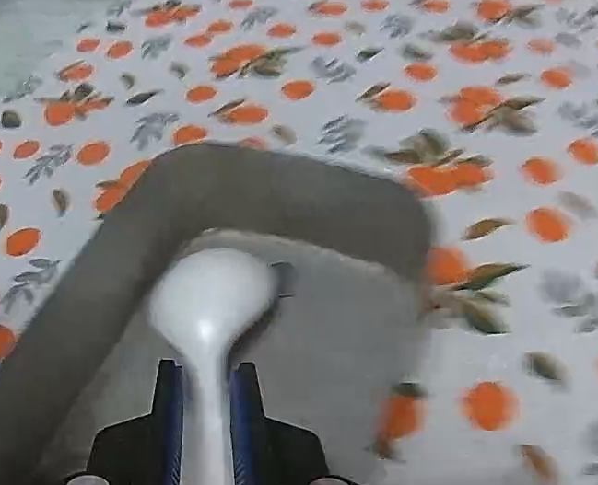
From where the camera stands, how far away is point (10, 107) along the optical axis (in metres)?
0.372

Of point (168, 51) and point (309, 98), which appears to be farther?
point (168, 51)

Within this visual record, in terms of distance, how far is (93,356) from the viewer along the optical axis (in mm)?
220

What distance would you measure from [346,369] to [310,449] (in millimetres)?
128

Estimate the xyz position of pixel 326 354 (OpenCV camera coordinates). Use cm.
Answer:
(1.2, 4.5, 22.5)

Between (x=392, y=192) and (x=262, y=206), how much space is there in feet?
0.211

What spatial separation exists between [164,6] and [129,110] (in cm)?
16.0

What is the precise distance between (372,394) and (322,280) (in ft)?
0.190

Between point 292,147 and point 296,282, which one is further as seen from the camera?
point 292,147

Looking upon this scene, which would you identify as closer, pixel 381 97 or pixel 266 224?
pixel 266 224

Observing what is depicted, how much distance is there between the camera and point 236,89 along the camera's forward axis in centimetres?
35.6

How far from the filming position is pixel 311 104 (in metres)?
0.339

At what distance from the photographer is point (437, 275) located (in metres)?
0.249

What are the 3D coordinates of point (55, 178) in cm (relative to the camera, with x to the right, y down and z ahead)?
(-14.4, -3.9, 31.5)

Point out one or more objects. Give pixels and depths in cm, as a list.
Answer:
- white ceramic spoon [212, 297]: 22.4 cm

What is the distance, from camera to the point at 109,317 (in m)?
0.225

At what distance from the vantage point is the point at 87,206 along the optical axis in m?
0.296

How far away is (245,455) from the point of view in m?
0.091
